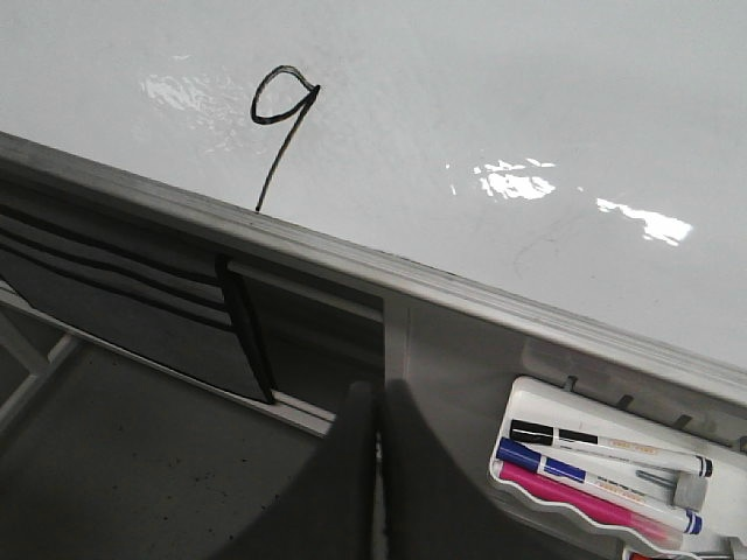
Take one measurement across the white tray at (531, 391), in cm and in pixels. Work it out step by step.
Physical span ≈ 8.9 cm
Edge pixels: (605, 533), (646, 420)
Apparent span = √((646 − 605)² + (533 − 420)²) = 120 px
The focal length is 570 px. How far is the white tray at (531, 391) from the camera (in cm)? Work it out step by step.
Depth = focal length × physical span ÷ apparent span = 570 × 8.9 ÷ 120 = 42.3 cm
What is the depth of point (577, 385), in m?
0.434
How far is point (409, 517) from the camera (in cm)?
6.9
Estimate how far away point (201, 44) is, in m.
0.359
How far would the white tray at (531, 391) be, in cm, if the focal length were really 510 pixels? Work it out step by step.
Depth = focal length × physical span ÷ apparent span = 510 × 8.9 ÷ 120 = 37.8 cm
